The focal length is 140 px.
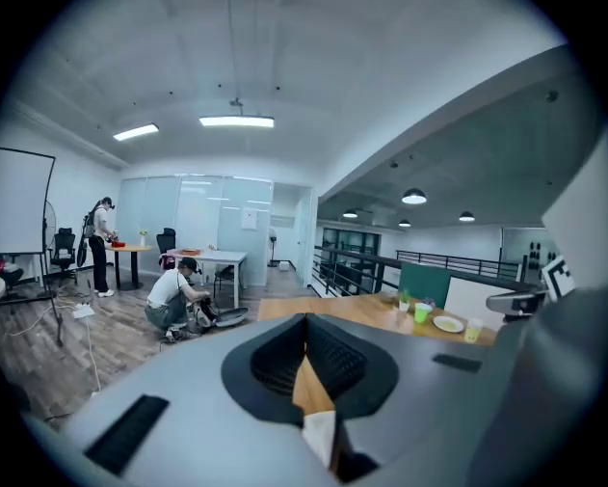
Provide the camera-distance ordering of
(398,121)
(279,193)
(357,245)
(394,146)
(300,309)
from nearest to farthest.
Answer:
(300,309) → (398,121) → (394,146) → (279,193) → (357,245)

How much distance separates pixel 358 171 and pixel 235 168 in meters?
2.624

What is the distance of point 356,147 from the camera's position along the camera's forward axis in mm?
1833

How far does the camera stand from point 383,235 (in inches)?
221.91

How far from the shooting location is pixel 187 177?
2.677 m

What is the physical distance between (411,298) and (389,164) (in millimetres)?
3174

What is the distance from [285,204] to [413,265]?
3800mm

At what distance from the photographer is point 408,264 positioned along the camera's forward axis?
3.218ft

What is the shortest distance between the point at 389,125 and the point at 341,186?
1.451 m

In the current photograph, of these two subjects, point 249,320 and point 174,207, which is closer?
point 249,320

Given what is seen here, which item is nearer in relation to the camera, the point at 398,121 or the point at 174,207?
the point at 398,121

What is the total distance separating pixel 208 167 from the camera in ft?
9.013

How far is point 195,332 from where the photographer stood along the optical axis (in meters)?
1.231

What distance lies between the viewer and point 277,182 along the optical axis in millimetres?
3140

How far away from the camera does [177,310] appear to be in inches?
48.23

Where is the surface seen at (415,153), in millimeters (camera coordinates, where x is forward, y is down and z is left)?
(2414, -1974, -2458)

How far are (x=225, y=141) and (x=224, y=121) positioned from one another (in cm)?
131.7

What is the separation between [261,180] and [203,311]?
2.798 m

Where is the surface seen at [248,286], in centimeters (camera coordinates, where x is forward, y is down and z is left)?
(302.1, 96.2, 123.5)

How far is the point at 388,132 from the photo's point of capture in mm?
1173

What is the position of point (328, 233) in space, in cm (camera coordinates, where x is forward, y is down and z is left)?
(509.5, -34.4, -85.6)

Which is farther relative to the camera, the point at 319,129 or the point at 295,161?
the point at 295,161

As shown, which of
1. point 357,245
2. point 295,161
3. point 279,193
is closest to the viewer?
point 295,161
